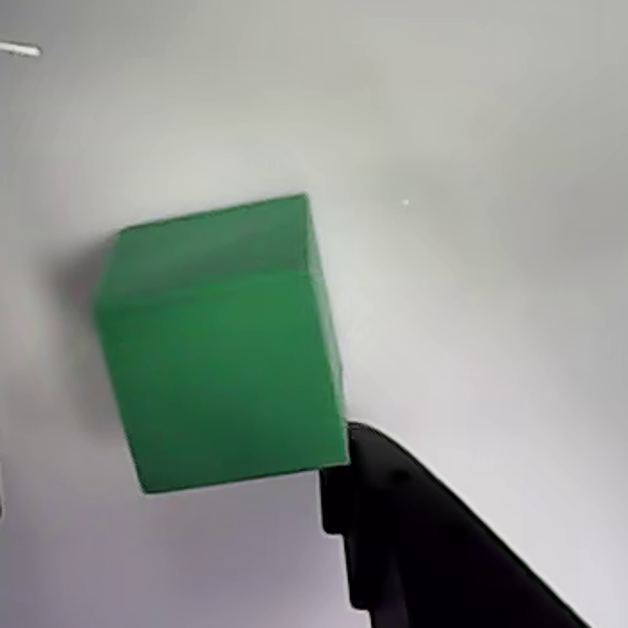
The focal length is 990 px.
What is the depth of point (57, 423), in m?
0.11
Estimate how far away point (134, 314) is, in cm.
8.3
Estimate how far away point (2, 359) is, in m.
0.11
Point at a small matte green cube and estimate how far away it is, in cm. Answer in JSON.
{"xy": [213, 305], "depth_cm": 8.2}
